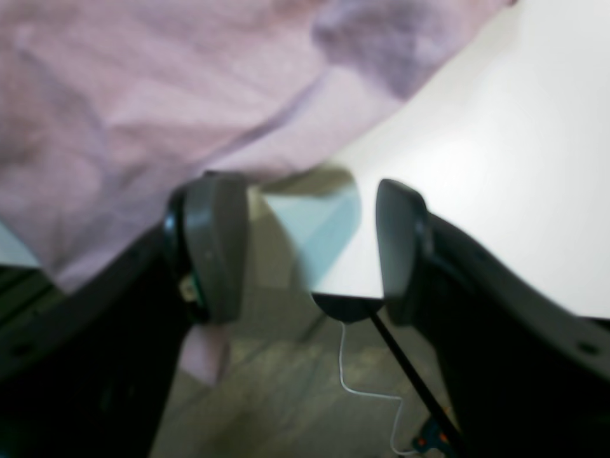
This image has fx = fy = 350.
| point <406, 440> vs point <316, 321> nearer | point <316, 321> |
| viewer distance to point <260, 329> (centimeters) | 94.2 |
| larger camera distance point <276, 309> or point <300, 83> | point <276, 309> |
| direct distance point <276, 309>–point <86, 173> (centimeters) | 85.6 |
| point <321, 74> camera distance (centimeters) | 10.8 |
| point <86, 173> depth from viewpoint (centimeters) | 10.8 |
